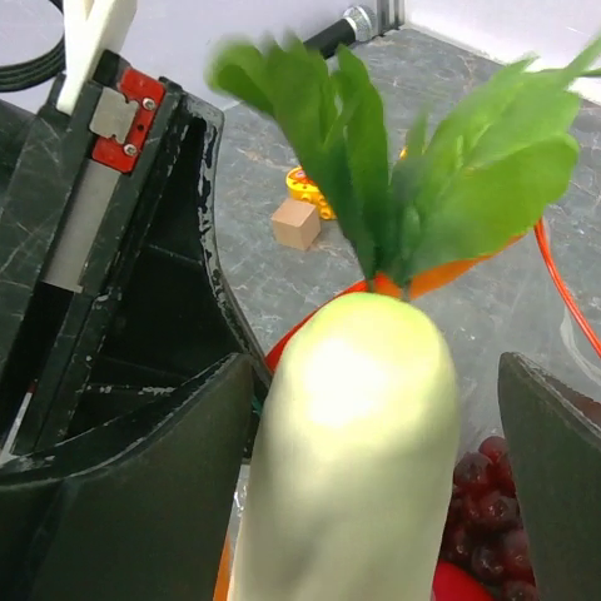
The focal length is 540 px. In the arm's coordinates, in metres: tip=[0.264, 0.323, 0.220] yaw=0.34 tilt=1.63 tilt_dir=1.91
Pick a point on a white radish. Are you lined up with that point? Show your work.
White radish: at (354, 445)
Going straight down, the gripper lands at: (374, 363)
Error right in the image ~ -0.004 m
Error up in the image ~ -0.032 m
Image right, in the arm's axes = (cos(yaw), sin(yaw)) = (cos(0.34), sin(0.34)) = (0.943, 0.333)
Image up, in the arm's axes = (-sin(yaw), cos(yaw)) = (-0.333, 0.943)
Move = error right * image right + error up * image up = -0.004 * (0.943, 0.333) + (-0.032) * (-0.333, 0.943) = (0.007, -0.032) m
New position = tip + move = (0.264, 0.323) + (0.007, -0.032) = (0.271, 0.291) m
Distance to move = sqrt(0.007**2 + (-0.032)**2) = 0.033 m
Lined up (within 0.02 m)? 0.033 >= 0.02, so no
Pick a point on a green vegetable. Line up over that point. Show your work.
Green vegetable: at (428, 213)
Going straight down, the gripper lands at: (374, 363)
Error right in the image ~ 0.015 m
Error up in the image ~ 0.021 m
Image right, in the arm's axes = (cos(yaw), sin(yaw)) = (cos(0.34), sin(0.34)) = (0.943, 0.333)
Image up, in the arm's axes = (-sin(yaw), cos(yaw)) = (-0.333, 0.943)
Move = error right * image right + error up * image up = 0.015 * (0.943, 0.333) + 0.021 * (-0.333, 0.943) = (0.007, 0.025) m
New position = tip + move = (0.264, 0.323) + (0.007, 0.025) = (0.271, 0.348) m
Distance to move = sqrt(0.007**2 + 0.025**2) = 0.026 m
Already lined up (within 0.02 m)? 0.026 >= 0.02, so no
